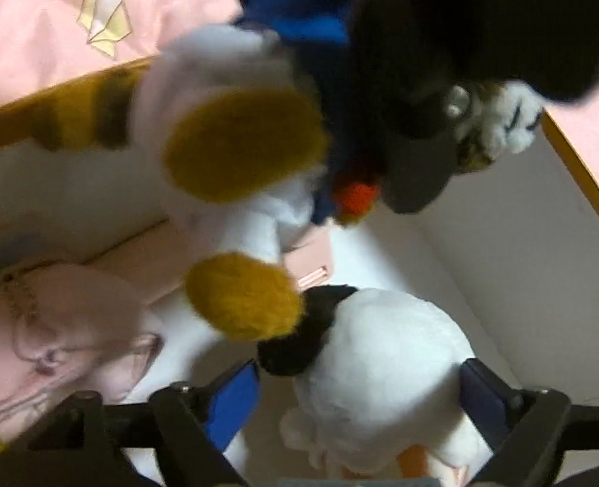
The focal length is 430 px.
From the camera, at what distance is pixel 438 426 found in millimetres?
115

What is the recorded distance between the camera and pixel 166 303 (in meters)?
0.186

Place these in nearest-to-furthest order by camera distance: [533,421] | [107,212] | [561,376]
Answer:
[533,421], [107,212], [561,376]

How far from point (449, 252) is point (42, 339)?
0.217 m

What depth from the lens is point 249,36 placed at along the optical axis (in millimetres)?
68

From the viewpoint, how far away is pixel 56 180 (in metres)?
0.110

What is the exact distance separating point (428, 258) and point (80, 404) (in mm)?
211

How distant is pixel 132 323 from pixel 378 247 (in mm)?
154

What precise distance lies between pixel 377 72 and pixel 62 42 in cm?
21.6

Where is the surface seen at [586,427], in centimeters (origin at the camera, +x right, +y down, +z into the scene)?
(5.8, 3.8, 7.1)

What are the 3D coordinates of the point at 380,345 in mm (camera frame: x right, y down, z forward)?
(22, 28, 118)

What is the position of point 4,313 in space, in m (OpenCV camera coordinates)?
(-0.075, 0.016, 0.092)

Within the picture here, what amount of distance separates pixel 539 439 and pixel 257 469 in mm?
138

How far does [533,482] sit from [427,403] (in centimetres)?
5.9

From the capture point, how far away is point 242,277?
0.069 metres

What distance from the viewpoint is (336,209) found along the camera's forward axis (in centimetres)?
8.5

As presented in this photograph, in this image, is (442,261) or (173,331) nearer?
(173,331)

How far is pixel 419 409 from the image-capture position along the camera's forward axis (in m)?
0.114

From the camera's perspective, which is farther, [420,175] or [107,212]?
[107,212]

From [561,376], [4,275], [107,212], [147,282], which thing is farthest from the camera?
[561,376]

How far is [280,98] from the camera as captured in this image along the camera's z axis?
0.172 ft

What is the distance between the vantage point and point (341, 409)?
11.5cm

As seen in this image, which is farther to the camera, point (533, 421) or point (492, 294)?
point (492, 294)
